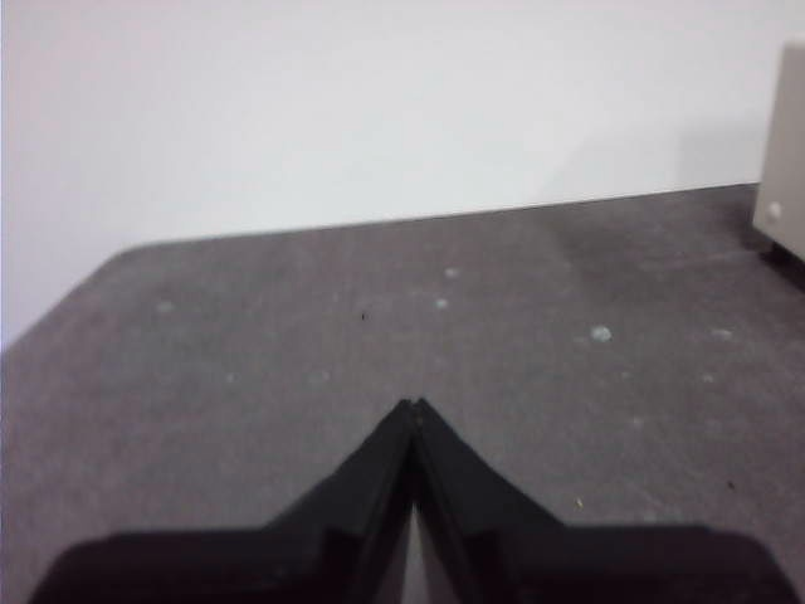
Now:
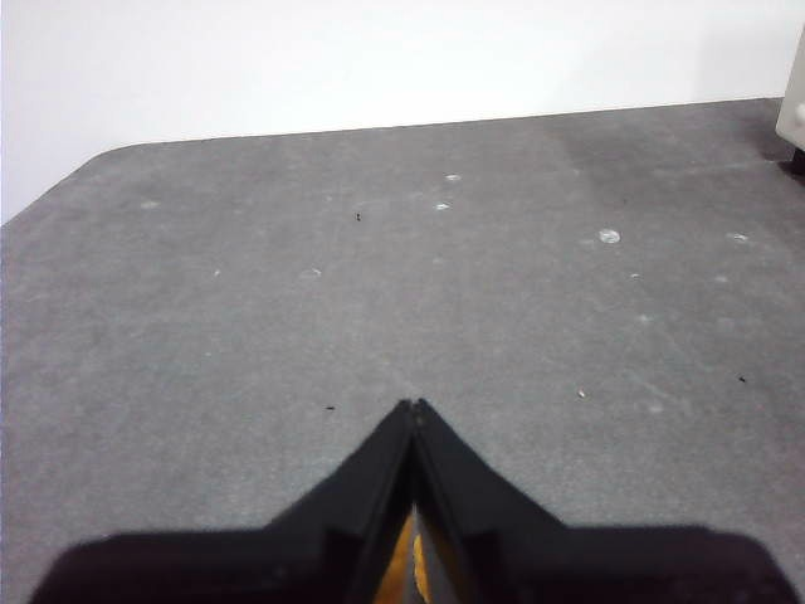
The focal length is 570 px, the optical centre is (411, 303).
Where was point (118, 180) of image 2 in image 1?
[136, 281]
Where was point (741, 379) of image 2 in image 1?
[730, 485]
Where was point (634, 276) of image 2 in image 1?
[626, 375]
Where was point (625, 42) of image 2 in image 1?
[608, 139]
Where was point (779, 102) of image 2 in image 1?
[756, 188]
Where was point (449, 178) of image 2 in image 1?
[448, 273]
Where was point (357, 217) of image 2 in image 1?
[363, 316]
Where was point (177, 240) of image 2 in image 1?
[193, 344]
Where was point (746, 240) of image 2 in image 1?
[730, 336]
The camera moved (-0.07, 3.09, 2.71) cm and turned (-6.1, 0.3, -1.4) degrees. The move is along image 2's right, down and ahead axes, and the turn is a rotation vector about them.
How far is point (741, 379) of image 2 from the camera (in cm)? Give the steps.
In image 1: (730, 485)
Lens distortion: small
Corrected for the turn = (730, 485) rotated by (6.1, -0.3, 1.4) degrees = (714, 427)
Disparity in y = 427 - 379 = 48 px
Pixels from centre = 427 - 303 = 124 px
Depth = (focal length * move down - pixels from centre * move ahead) / disparity = (570 * 3.09 - 124 * 2.71) / 48 = (1761.3 - 336.04) / 48 = 1425.26 / 48 = 29.7 cm
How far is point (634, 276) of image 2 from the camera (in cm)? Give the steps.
In image 1: (626, 375)
Lens distortion: small
Corrected for the turn = (626, 375) rotated by (6.1, -0.3, 1.4) degrees = (620, 319)
Disparity in y = 319 - 276 = 43 px
Pixels from centre = 319 - 303 = 16 px
Depth = (focal length * move down - pixels from centre * move ahead) / disparity = (570 * 3.09 - 16 * 2.71) / 43 = (1761.3 - 43.36) / 43 = 1717.94 / 43 = 40.0 cm
